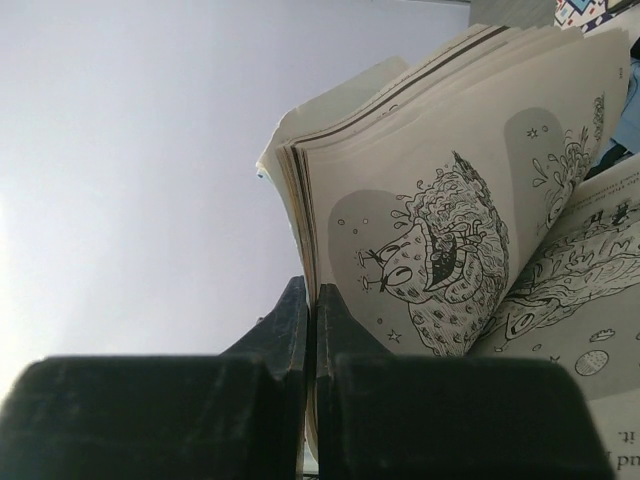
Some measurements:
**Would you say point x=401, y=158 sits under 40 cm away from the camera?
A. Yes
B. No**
A.

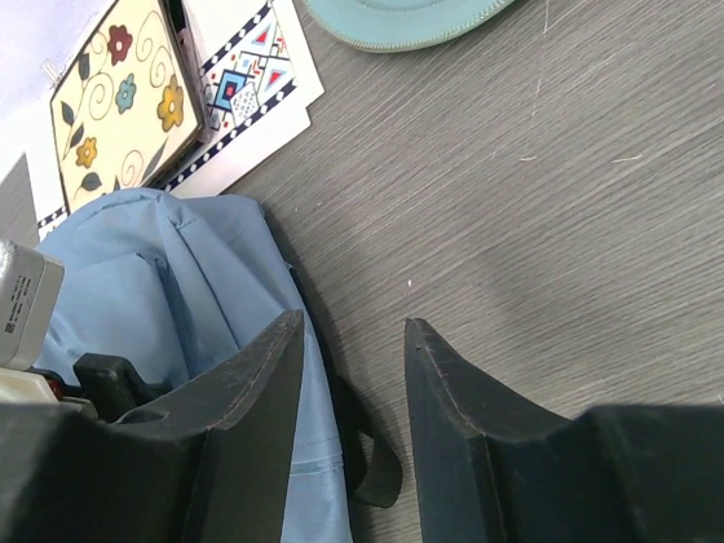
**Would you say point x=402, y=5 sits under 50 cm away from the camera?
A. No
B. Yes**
B.

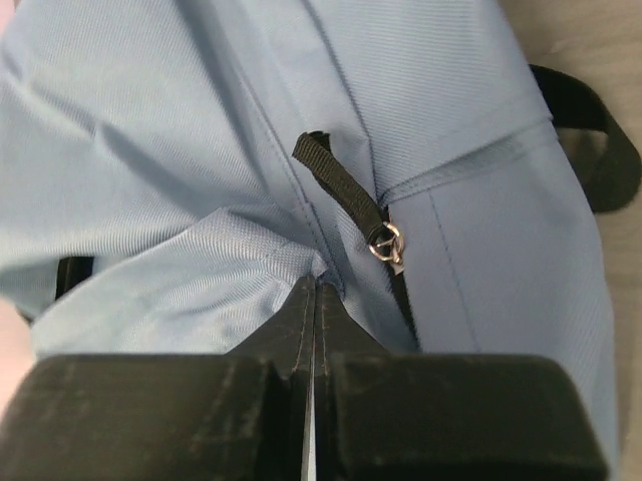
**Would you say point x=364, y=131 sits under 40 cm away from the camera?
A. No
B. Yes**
B.

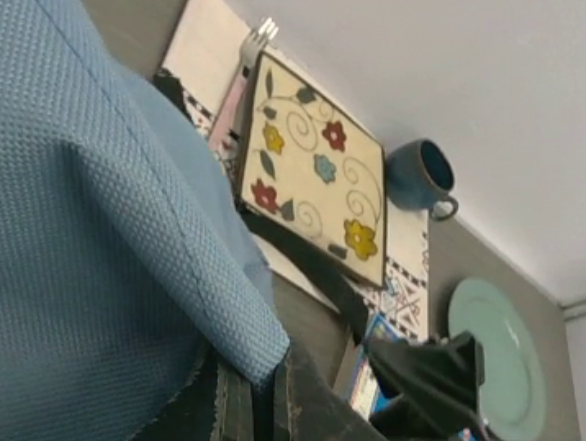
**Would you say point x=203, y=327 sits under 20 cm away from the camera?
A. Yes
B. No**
A.

